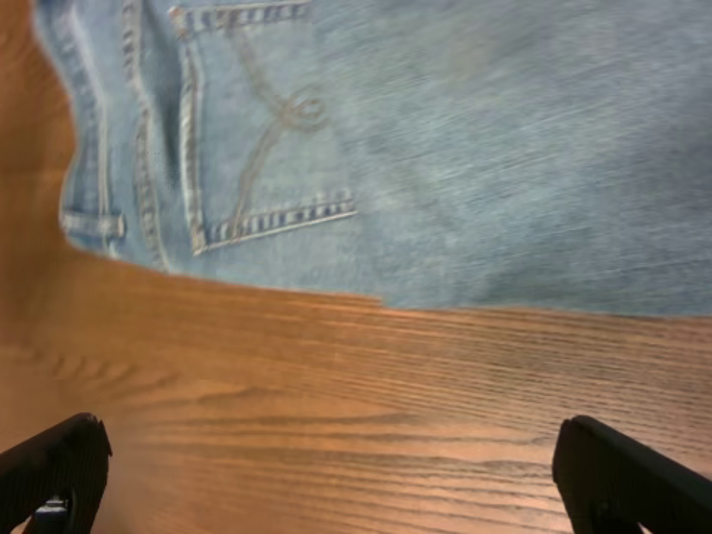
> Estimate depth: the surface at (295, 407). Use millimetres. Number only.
304
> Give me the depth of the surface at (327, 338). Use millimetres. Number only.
288
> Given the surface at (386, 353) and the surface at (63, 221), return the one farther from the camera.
surface at (63, 221)
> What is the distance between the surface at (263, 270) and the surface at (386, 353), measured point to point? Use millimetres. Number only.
94
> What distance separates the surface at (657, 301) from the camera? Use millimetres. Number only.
210
